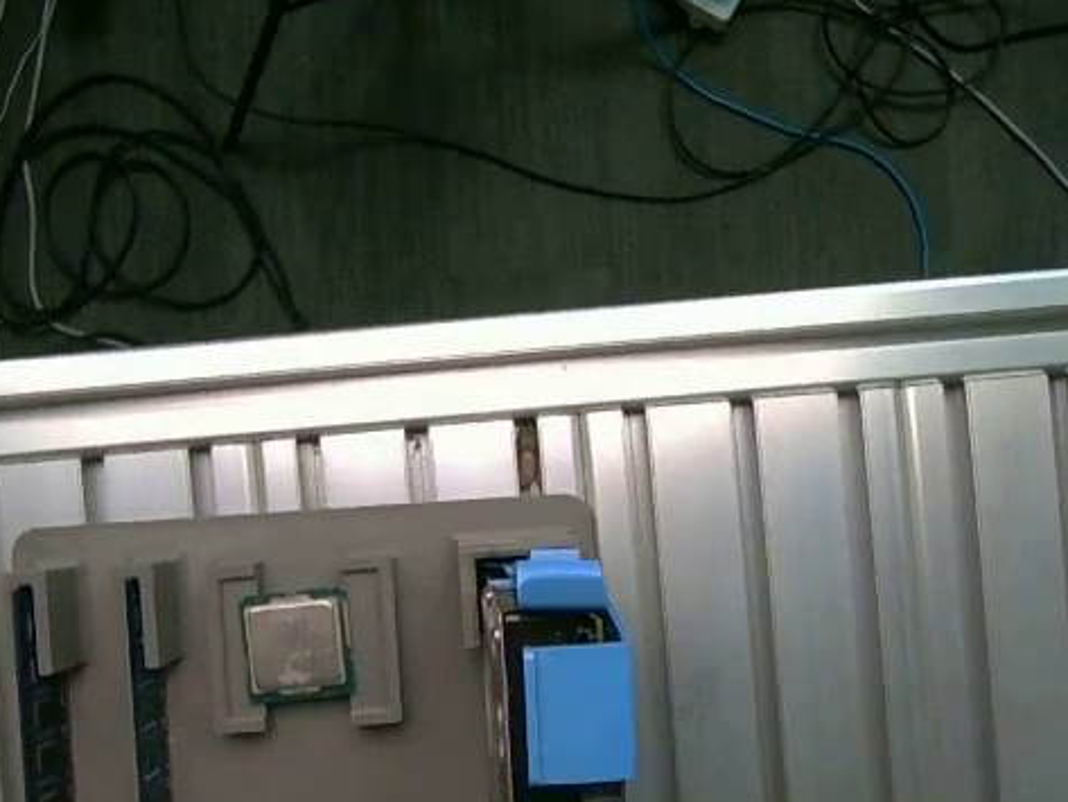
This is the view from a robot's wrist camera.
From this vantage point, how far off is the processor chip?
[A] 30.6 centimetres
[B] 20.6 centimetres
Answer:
A
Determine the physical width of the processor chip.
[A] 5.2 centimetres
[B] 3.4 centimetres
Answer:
B
